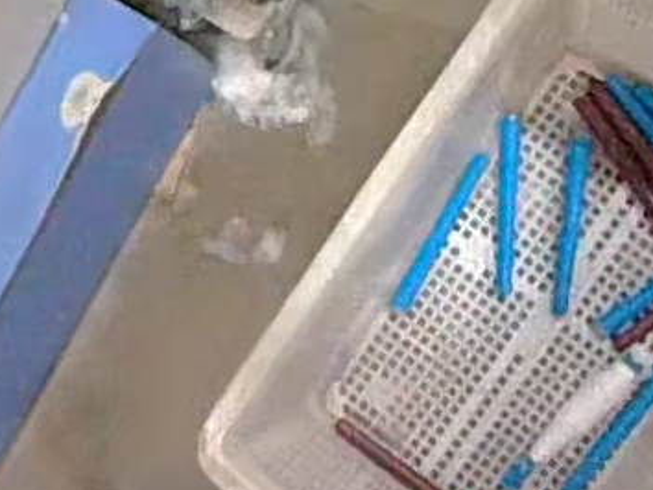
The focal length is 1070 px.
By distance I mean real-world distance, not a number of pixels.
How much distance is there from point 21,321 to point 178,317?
21.1 cm

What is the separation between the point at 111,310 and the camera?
1292mm

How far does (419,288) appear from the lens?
1.21 m

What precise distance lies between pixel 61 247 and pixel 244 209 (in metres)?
0.21

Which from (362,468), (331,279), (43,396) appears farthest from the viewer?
(43,396)

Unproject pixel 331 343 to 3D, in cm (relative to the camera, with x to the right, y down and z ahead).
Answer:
(0.6, 11.1, 120.7)

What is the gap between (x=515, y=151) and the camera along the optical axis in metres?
1.19

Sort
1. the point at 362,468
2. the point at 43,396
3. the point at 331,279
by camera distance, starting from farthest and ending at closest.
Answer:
1. the point at 43,396
2. the point at 362,468
3. the point at 331,279

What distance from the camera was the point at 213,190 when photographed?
1.27 metres

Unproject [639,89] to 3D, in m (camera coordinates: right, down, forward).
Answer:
(0.343, -0.171, 1.168)

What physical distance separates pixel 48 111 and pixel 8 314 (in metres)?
0.22

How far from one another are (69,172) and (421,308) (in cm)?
41.4

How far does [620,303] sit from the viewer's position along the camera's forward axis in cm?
116.1

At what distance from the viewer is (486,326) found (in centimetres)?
118.8

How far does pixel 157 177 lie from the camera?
4.183 feet

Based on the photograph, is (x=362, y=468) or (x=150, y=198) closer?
(x=362, y=468)

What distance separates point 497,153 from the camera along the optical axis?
3.924ft

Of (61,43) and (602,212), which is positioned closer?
(61,43)

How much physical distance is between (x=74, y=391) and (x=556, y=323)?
56.8 cm

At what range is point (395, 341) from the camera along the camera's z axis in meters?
1.20

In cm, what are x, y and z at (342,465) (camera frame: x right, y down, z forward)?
(1.7, 22.9, 111.2)

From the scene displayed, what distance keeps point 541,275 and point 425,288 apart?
130 millimetres
